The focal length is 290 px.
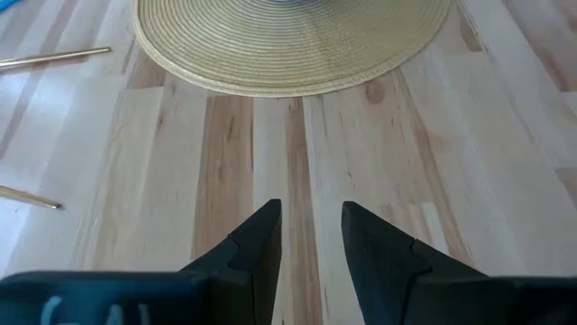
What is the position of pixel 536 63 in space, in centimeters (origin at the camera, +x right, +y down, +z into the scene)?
(22.6, -9.4, 26.5)

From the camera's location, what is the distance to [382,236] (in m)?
0.076

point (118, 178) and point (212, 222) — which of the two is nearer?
point (212, 222)

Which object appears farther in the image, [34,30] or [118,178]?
[34,30]

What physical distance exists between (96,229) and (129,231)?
26mm

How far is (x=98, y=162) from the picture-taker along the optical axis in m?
0.246

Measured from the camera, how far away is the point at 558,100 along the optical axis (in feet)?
0.802

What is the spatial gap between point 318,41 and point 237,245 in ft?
0.895

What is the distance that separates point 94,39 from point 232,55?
16.8 cm

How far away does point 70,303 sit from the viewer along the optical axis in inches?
1.37

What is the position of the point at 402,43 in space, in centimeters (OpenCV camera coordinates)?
(11.1, -12.1, 28.7)

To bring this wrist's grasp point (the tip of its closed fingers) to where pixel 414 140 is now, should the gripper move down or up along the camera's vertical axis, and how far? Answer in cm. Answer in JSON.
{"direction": "up", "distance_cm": 4.0}

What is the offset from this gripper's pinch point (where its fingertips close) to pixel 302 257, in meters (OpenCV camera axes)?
(-0.002, 0.043, 0.089)

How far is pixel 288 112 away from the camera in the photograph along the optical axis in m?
0.258

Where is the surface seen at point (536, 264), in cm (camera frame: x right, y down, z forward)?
(15.9, 6.4, 18.6)

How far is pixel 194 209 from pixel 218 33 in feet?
0.646

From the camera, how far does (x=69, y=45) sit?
32.3 cm

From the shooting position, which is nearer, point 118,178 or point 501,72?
point 118,178

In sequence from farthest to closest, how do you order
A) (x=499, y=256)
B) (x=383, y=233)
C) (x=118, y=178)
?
(x=118, y=178)
(x=499, y=256)
(x=383, y=233)

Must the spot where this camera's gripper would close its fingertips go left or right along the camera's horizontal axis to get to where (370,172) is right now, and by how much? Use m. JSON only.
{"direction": "right", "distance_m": 0.052}

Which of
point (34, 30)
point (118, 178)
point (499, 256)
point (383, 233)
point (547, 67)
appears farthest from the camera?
point (34, 30)

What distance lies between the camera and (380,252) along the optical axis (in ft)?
0.242

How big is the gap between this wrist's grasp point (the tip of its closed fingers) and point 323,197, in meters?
0.110

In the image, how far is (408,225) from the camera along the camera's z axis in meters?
0.204

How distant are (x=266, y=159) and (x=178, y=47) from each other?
0.168 meters

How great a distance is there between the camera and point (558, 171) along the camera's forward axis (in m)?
0.215

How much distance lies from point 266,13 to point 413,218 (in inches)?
10.31
